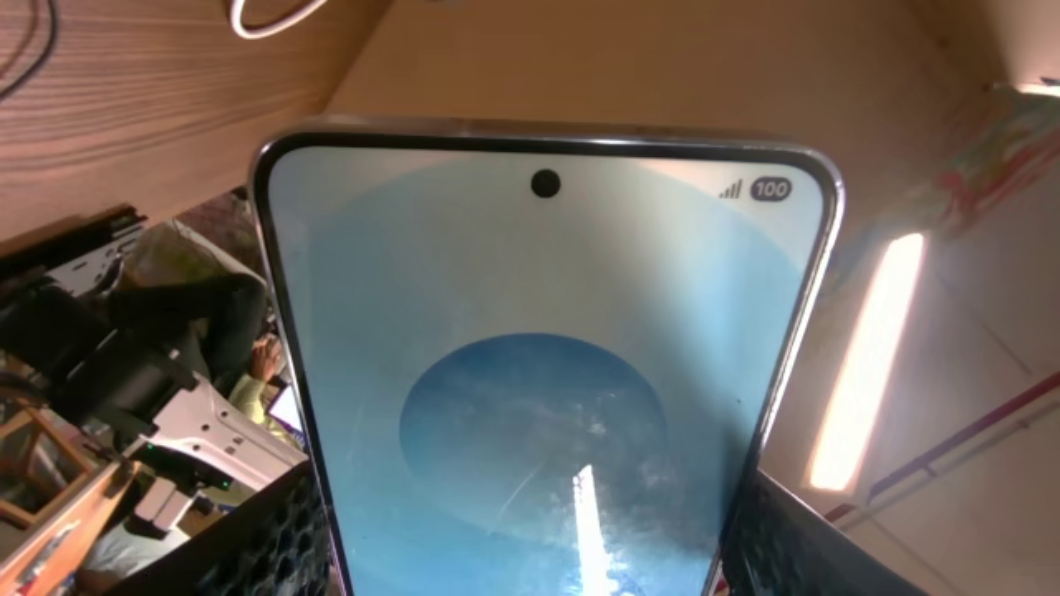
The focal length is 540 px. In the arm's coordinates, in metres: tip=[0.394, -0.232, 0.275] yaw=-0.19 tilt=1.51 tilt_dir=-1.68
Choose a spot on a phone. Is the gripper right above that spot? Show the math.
Phone: at (547, 288)
Where the gripper would land: (525, 489)
Gap right in the picture ≈ 0.035 m
Gap up in the picture ≈ 0.010 m
Picture right, in the arm's axes = (cos(yaw), sin(yaw)) = (cos(-0.19), sin(-0.19)) = (0.982, -0.189)
Picture up, in the arm's axes = (-sin(yaw), cos(yaw)) = (0.189, 0.982)
Move = gap right × picture right + gap up × picture up = 0.035 × (0.982, -0.189) + 0.010 × (0.189, 0.982) = (0.036, 0.003) m
Target = tip + move = (0.394, -0.232) + (0.036, 0.003) = (0.430, -0.229) m
Distance to move = √(0.036² + 0.003²) = 0.036 m
Lined up (within 0.02 m)? 0.036 ≥ 0.02, so no
